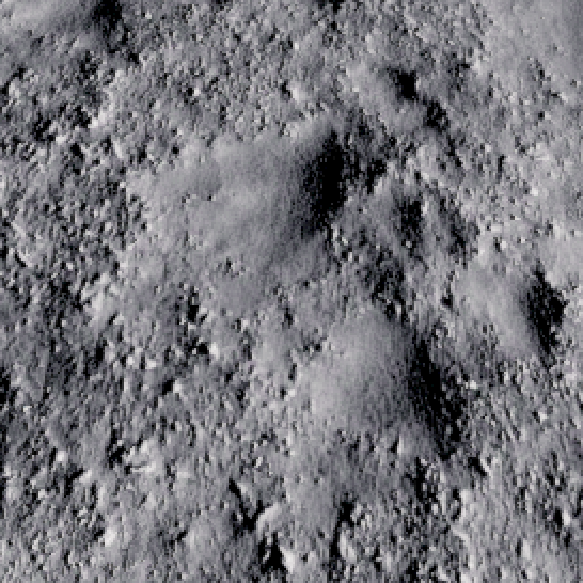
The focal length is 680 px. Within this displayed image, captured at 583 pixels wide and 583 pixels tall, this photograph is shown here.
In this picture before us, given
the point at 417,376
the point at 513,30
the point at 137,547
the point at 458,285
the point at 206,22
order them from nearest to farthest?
1. the point at 137,547
2. the point at 417,376
3. the point at 458,285
4. the point at 206,22
5. the point at 513,30

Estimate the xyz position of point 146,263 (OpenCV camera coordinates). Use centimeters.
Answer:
(-105, -23, 497)

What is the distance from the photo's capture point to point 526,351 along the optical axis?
5.23 metres

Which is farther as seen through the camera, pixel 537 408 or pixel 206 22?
pixel 206 22

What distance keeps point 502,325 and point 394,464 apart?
1352 mm

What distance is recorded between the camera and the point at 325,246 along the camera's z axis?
17.3ft

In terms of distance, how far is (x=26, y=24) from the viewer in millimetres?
5582

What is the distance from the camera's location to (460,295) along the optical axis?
531 cm

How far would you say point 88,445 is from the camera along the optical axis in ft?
14.7

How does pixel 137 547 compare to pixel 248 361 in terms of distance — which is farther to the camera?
pixel 248 361

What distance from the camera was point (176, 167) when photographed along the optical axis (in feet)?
17.4

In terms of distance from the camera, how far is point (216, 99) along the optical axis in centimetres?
562

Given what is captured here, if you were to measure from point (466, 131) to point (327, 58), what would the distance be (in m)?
1.42

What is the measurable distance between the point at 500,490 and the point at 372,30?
13.3 feet

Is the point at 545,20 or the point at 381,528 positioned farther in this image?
the point at 545,20

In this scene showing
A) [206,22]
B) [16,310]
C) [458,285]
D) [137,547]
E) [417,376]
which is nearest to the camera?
[137,547]

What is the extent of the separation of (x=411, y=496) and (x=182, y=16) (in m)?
4.34

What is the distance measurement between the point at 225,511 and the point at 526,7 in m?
5.59

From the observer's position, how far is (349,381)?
194 inches

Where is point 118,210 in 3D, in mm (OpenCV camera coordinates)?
(-1297, -634, 5089)

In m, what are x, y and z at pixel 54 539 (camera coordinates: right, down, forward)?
(-1.35, 1.35, 4.28)

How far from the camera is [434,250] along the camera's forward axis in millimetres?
5423

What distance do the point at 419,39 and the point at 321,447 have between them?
3.89 metres
